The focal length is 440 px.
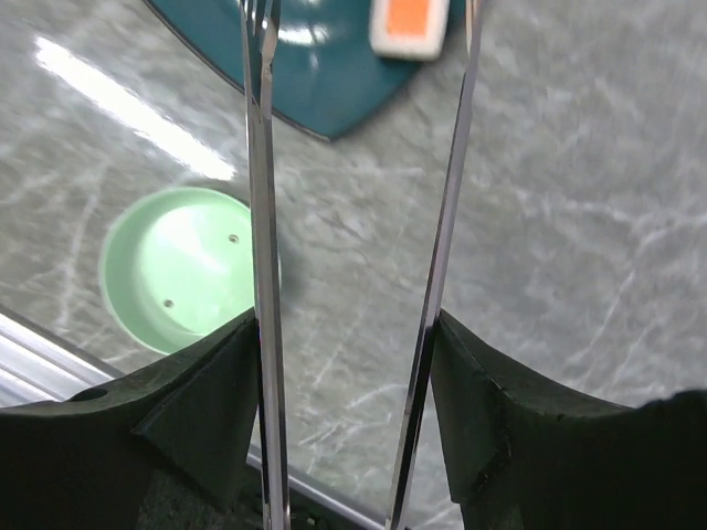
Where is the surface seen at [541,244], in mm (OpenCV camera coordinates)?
(129, -13, 309)

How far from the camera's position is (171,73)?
27.4 cm

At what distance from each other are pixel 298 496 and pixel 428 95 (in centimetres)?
34.7

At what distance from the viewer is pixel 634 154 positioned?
0.946 feet

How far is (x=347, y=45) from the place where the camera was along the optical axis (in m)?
0.26

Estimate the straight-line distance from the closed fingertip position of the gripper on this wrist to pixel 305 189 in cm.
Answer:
16.7

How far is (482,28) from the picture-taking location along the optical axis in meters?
0.26

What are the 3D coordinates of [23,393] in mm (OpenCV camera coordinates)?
(-278, 108, 353)

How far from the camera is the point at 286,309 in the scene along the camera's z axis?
1.073ft

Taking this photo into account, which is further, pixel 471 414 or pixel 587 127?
pixel 587 127

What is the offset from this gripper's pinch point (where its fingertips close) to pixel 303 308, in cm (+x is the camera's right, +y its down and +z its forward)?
(-3.9, 1.6, 17.7)

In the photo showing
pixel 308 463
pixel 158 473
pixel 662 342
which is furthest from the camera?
pixel 308 463

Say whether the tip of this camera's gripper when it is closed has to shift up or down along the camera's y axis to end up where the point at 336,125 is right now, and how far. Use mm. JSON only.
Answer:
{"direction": "up", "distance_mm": 102}

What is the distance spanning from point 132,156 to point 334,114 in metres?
0.14

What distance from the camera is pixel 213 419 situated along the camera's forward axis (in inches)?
3.79

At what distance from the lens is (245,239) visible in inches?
11.93

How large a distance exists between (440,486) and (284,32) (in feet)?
1.23

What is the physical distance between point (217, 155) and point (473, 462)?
0.26 metres

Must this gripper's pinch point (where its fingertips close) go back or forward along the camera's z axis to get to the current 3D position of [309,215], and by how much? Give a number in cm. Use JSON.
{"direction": "forward", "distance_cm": 15.4}

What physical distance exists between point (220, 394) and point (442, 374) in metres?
0.06

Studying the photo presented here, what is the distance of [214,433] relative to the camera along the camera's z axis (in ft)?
0.32

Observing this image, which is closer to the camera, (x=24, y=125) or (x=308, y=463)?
(x=24, y=125)

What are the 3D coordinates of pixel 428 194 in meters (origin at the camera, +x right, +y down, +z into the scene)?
(0.045, -0.046, 0.298)

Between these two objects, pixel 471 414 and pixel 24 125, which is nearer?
pixel 471 414

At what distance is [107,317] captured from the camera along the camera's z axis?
33.1 centimetres

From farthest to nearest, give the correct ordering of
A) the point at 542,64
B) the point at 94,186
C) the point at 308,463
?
the point at 308,463 → the point at 94,186 → the point at 542,64

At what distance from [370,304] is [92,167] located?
0.22m
